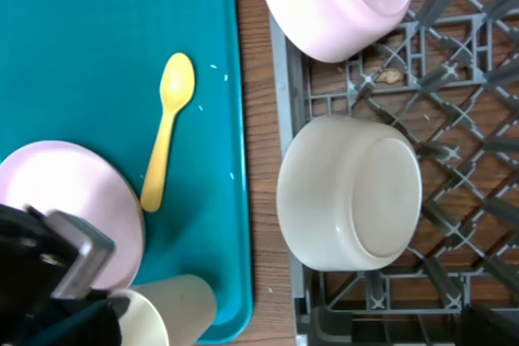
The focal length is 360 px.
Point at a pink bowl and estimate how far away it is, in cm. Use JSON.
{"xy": [334, 23], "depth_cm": 21.7}
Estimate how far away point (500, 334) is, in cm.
7.6
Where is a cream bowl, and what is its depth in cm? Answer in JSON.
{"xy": [350, 193], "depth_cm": 21.1}
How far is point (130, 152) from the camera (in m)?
0.366
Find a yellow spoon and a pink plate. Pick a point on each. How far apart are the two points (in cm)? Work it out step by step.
Yellow spoon: at (166, 127), depth: about 34.5 cm
Pink plate: at (66, 198), depth: about 38.5 cm
Difference in the image plane: about 14.2 cm
Depth difference = 38.5 - 34.5 = 4.0 cm
Straight-line distance = sqrt(difference in the image plane^2 + depth difference^2) = sqrt(14.2^2 + 4.0^2) = 14.8 cm
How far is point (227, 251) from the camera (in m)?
0.369
